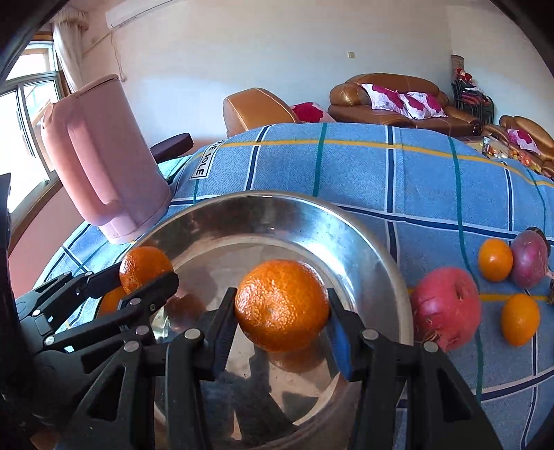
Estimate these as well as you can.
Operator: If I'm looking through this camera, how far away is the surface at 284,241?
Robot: 18.9 centimeters
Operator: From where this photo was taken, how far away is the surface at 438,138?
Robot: 17.3 centimeters
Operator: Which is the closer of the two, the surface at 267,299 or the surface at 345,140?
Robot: the surface at 267,299
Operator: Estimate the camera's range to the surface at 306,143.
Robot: 22.3 centimeters
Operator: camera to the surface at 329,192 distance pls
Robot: 21.2 centimeters
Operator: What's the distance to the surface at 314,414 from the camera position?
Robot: 9.0 centimeters
